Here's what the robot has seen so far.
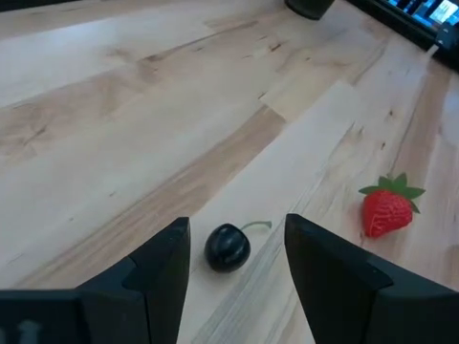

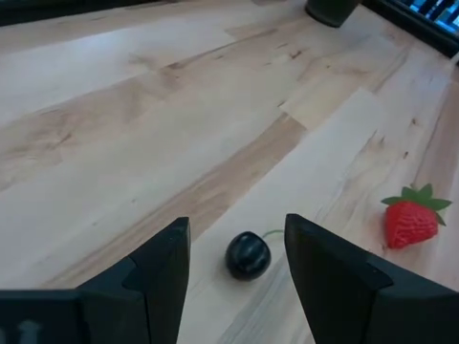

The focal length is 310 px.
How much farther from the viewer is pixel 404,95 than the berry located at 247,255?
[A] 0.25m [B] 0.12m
[A] 0.25m
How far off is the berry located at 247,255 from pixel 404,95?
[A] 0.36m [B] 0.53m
[A] 0.36m
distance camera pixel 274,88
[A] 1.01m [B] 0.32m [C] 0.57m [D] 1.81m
[B] 0.32m
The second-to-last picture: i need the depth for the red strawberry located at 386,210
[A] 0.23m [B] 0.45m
[A] 0.23m
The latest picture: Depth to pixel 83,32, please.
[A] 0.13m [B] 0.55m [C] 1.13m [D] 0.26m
[D] 0.26m
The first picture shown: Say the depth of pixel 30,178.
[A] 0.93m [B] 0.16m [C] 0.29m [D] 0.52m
[B] 0.16m
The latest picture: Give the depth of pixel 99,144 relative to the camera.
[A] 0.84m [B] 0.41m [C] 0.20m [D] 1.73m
[C] 0.20m
